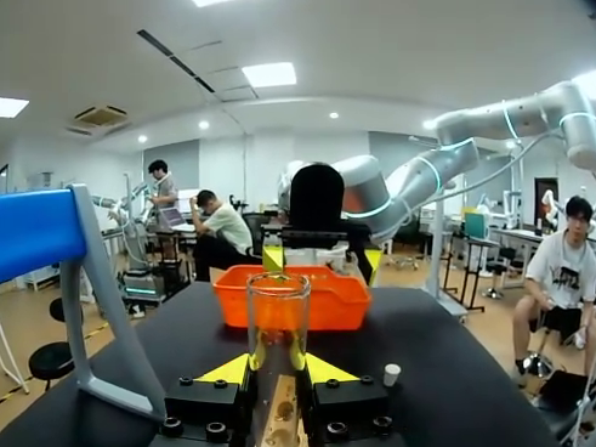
Hey, which is nearer the camera, the test tube at 277,322 or the spot at 290,89?
test tube at 277,322

What is the depth value of the spot at 274,169 (m)? No need to be exact. Leave out the unit.
5.2

Find out if the spot at 272,337 is farther than 0.2 metres from the camera
nope

Report the depth value at the spot at 441,95. I need it in m. No need to be exact. Leave out the unit.
3.0

